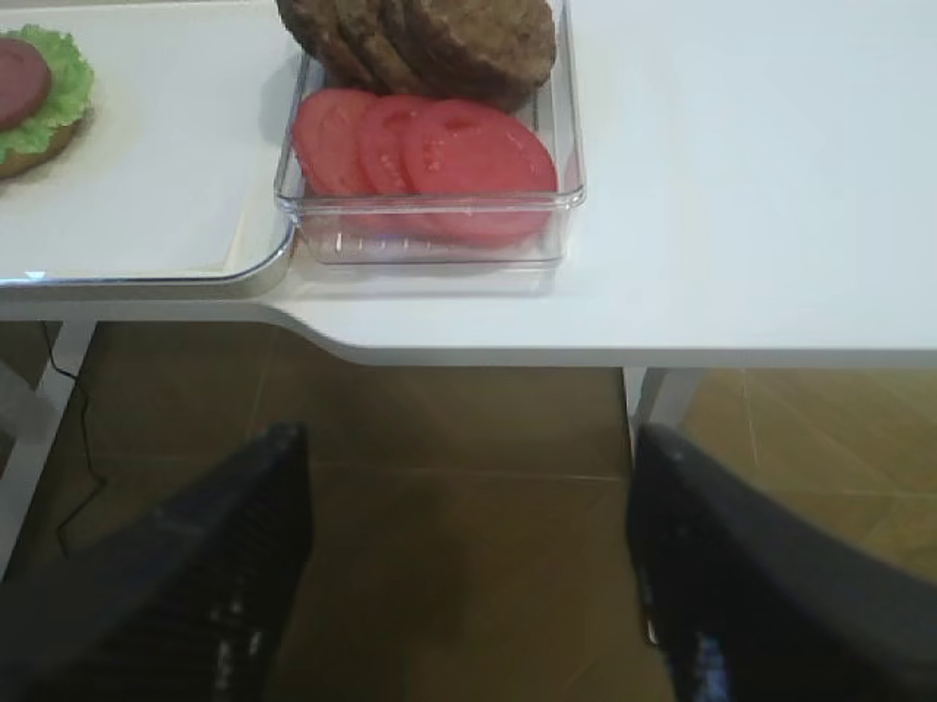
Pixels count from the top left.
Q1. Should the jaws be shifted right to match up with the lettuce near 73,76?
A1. No.

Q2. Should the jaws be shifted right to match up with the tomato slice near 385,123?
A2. No.

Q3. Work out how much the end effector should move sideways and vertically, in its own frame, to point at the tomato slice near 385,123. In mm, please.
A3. You'd move 39 mm left and 34 mm up.

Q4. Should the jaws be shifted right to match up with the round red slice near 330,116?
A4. No.

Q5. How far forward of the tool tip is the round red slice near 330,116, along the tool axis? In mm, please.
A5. 239 mm more.

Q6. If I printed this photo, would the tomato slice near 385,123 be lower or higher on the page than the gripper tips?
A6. In the photo, the tomato slice near 385,123 appears higher than the gripper tips.

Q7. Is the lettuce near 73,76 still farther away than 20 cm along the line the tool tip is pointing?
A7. Yes.

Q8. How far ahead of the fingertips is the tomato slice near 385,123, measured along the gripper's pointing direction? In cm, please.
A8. The tomato slice near 385,123 is 24.4 cm ahead.

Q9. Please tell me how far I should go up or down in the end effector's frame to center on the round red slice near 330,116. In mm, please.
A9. The gripper should go 38 mm up.

